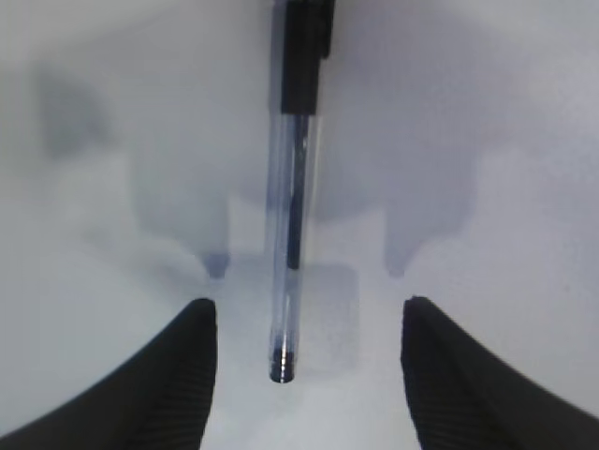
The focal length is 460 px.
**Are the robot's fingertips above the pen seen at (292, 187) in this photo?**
no

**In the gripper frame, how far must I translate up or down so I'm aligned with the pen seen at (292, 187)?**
30 mm up

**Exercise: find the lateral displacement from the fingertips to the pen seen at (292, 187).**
5 mm left

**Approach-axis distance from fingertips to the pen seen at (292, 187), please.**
approximately 29 mm

